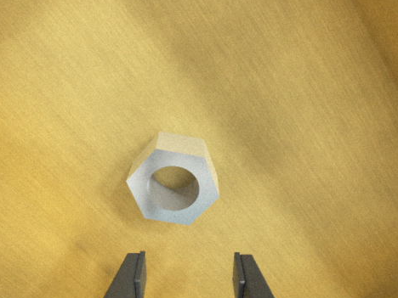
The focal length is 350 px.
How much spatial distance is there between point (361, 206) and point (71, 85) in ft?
0.534

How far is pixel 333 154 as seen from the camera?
0.584 feet

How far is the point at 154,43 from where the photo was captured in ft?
0.505

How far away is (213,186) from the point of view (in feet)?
0.532

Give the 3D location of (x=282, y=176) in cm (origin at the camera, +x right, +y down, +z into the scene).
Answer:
(4.4, 1.5, 18.3)

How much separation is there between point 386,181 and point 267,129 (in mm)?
71

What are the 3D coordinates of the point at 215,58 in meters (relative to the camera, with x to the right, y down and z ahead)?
(0.007, -0.041, 0.157)

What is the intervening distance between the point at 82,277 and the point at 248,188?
0.345 feet

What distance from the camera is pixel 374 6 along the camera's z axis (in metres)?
0.132

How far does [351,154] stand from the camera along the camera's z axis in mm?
178

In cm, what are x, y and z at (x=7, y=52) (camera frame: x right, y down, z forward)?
(-8.7, -4.4, 15.5)

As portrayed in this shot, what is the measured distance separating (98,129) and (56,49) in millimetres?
41

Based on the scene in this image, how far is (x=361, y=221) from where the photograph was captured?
196mm

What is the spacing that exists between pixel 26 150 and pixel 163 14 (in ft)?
0.321

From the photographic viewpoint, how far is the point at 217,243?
0.664 ft

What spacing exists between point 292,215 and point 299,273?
0.044m

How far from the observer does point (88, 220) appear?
195mm

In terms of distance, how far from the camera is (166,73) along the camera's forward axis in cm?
16.0
